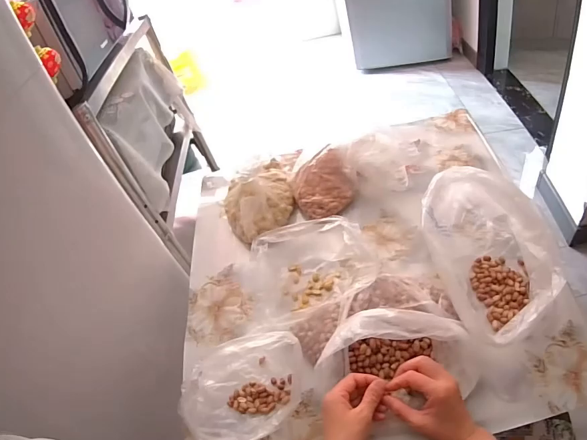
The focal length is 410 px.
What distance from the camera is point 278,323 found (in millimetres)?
561

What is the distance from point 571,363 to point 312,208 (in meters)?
0.481

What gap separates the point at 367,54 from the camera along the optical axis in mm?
1913

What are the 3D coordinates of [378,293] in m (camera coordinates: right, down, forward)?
(0.117, 0.101, 0.552)

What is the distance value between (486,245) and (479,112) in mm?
1247

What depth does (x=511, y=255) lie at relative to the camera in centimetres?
57.5

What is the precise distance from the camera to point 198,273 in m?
0.703

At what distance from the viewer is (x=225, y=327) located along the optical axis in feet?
2.028

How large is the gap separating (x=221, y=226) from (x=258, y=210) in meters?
0.105

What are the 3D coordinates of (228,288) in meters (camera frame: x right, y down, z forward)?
(-0.109, 0.113, 0.675)

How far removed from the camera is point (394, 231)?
65.8cm

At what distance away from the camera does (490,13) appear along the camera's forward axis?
1.617m

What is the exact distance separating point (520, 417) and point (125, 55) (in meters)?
1.128

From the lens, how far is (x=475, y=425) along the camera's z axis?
0.411 m

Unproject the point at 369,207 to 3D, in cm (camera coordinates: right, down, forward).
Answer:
(13.2, -2.3, 70.7)

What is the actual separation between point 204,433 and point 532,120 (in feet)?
5.799

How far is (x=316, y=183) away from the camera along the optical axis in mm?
715

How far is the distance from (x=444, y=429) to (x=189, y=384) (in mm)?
321
